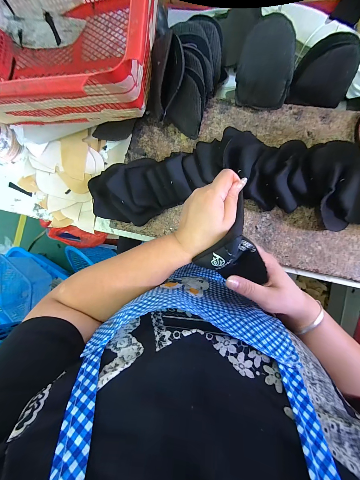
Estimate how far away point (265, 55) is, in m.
0.30
